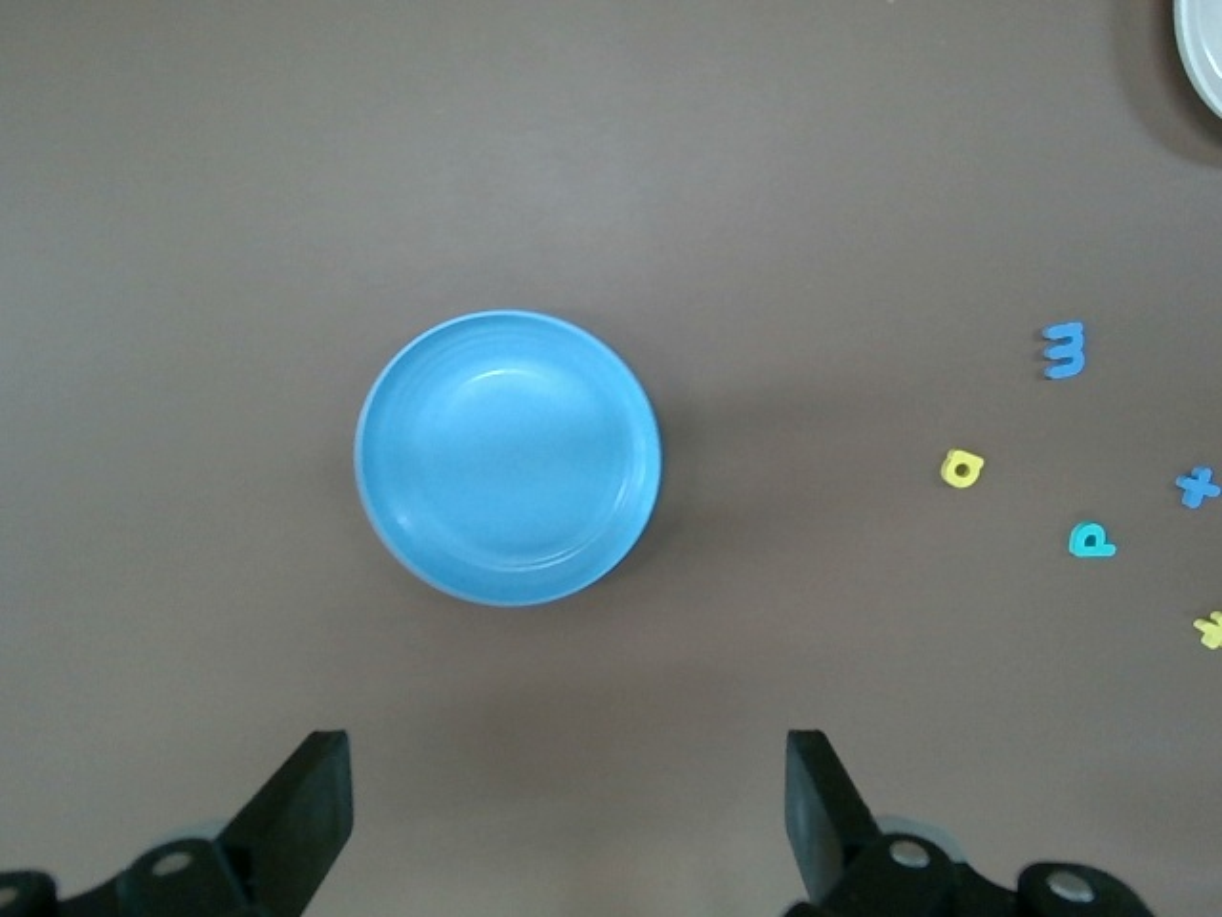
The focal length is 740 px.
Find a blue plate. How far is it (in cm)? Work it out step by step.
Pixel: (510, 461)
Edge pixels: (354, 458), (661, 458)
Apparent size = 661 - 354 = 307 px
Actual size ~ 19.8 cm
Depth = focal length * actual size / apparent size = 740 * 19.8 / 307 = 47.7 cm
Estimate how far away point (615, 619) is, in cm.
53.5
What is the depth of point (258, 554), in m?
0.512
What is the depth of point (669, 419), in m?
0.504
